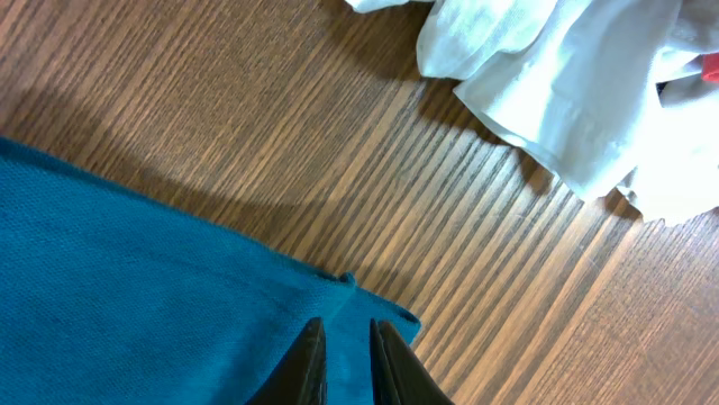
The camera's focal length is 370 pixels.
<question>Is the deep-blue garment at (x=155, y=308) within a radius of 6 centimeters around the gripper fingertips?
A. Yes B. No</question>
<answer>B.</answer>
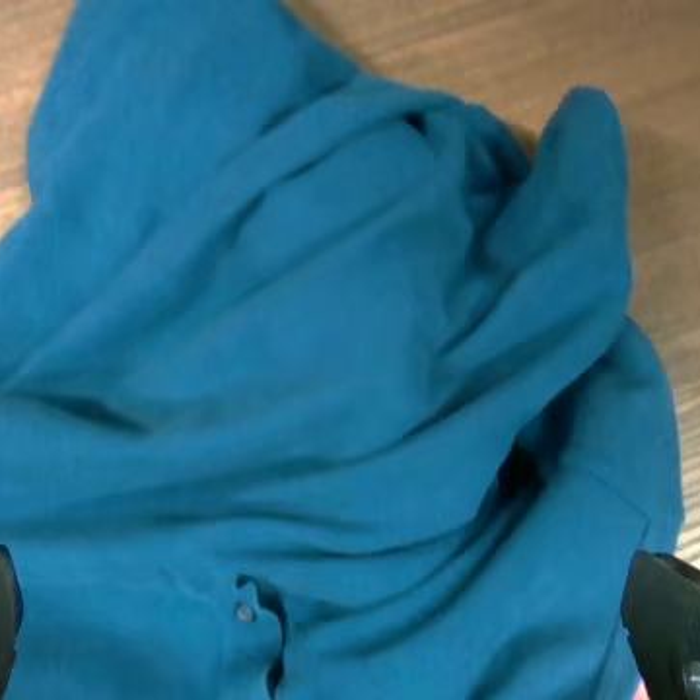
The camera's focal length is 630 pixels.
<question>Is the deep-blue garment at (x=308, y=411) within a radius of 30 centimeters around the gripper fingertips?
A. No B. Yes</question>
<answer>B.</answer>
